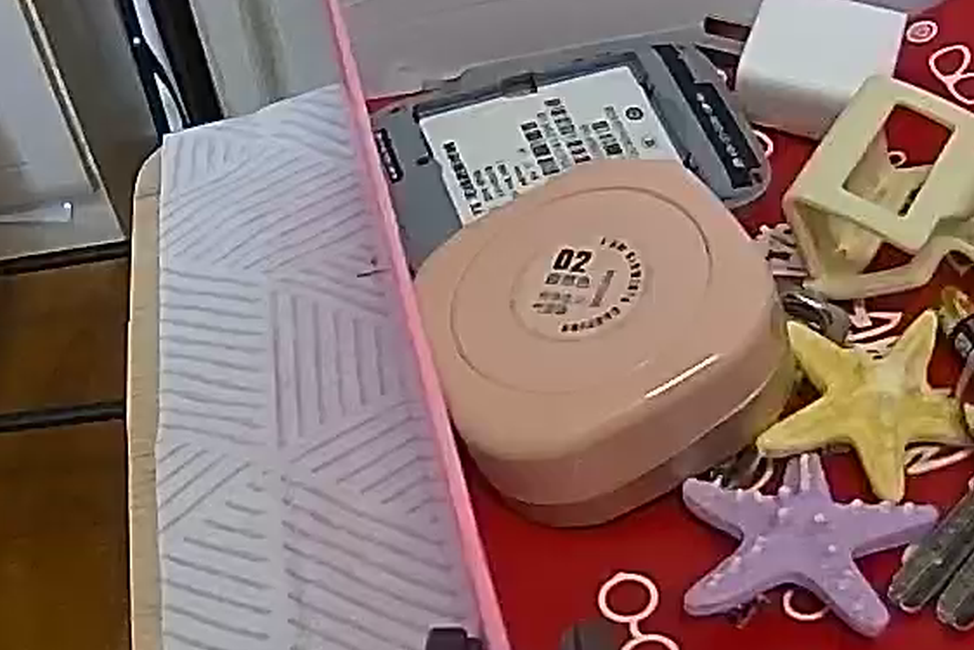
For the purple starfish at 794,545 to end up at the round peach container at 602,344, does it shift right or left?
left

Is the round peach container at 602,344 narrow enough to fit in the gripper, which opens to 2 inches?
nope

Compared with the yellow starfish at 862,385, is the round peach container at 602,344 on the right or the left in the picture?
left

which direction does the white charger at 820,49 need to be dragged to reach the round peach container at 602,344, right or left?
left

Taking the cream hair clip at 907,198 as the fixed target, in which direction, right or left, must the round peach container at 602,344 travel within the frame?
right

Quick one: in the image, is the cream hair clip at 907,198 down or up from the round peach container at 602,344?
up

